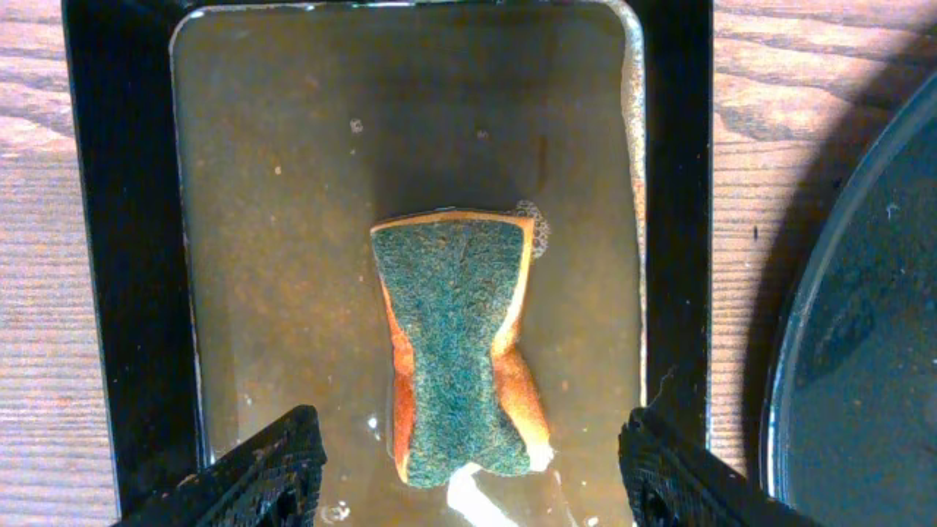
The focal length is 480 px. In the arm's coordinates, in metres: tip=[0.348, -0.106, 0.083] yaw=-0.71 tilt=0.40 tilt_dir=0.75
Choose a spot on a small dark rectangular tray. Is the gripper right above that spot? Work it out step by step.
Small dark rectangular tray: pixel (119, 31)
Where the gripper would land: (461, 359)
Offset right in the image ~ -0.108 m
Offset up in the image ~ 0.102 m
Image right, in the arm's axes = (cos(yaw), sin(yaw)) = (cos(-0.71), sin(-0.71)) = (0.758, -0.652)
Image up, in the arm's axes = (-sin(yaw), cos(yaw)) = (0.652, 0.758)
Move = offset right * image right + offset up * image up = -0.108 * (0.758, -0.652) + 0.102 * (0.652, 0.758) = (-0.015, 0.148) m
Goal = tip + move = (0.348, -0.106) + (-0.015, 0.148) = (0.333, 0.042) m
Distance to move = sqrt((-0.015)**2 + 0.148**2) = 0.149 m
Lined up (within 0.02 m)? 0.149 >= 0.02, so no
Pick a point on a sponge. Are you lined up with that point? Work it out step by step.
Sponge: pixel (454, 255)
Where the gripper would land: (461, 359)
Offset right in the image ~ -0.002 m
Offset up in the image ~ 0.034 m
Image right, in the arm's axes = (cos(yaw), sin(yaw)) = (cos(-0.71), sin(-0.71)) = (0.758, -0.652)
Image up, in the arm's axes = (-sin(yaw), cos(yaw)) = (0.652, 0.758)
Move = offset right * image right + offset up * image up = -0.002 * (0.758, -0.652) + 0.034 * (0.652, 0.758) = (0.021, 0.027) m
Goal = tip + move = (0.348, -0.106) + (0.021, 0.027) = (0.369, -0.079) m
Distance to move = sqrt(0.021**2 + 0.027**2) = 0.034 m
Lined up (within 0.02 m)? 0.034 >= 0.02, so no
